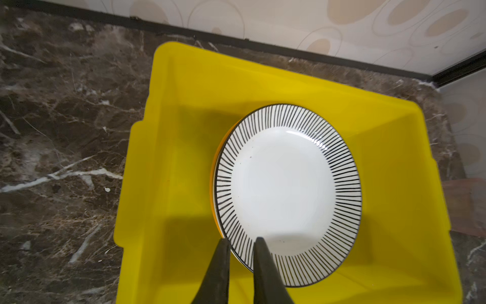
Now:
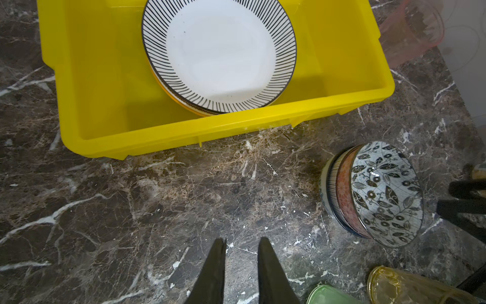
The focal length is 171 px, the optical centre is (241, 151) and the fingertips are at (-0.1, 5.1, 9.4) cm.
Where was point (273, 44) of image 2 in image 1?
[334, 188]
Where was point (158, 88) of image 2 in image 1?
[206, 203]
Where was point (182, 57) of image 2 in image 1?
[243, 186]
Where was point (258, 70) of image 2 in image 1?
[313, 212]
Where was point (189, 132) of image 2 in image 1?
out of view
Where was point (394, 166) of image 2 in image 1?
out of view
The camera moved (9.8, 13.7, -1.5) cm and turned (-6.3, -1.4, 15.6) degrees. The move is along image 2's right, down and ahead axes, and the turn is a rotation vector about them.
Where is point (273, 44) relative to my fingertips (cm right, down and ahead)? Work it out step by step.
Match in image 1: (334, 188)
Lens distortion: small, but non-square pixels can throw off triangulation
Estimated depth ≈ 26.2 cm
Right of the camera ≈ 4.9 cm
Down from the camera ≈ -15.4 cm
From the fingertips = (right, down, depth) - fingertips = (4.9, -15.4, 26.2) - (-0.1, 5.1, 9.4) = (5.0, -20.5, 16.8) cm
Between the fingers? no
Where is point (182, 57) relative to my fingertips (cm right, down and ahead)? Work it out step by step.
Match in image 1: (243, 186)
Lens distortion: small, but non-square pixels can throw off triangulation
Estimated depth ≈ 23.6 cm
Right of the camera ≈ -8.1 cm
Down from the camera ≈ -12.1 cm
From the fingertips = (right, down, depth) - fingertips = (-8.1, -12.1, 23.6) - (-0.1, 5.1, 9.4) = (-8.0, -17.2, 14.2) cm
Between the fingers? no
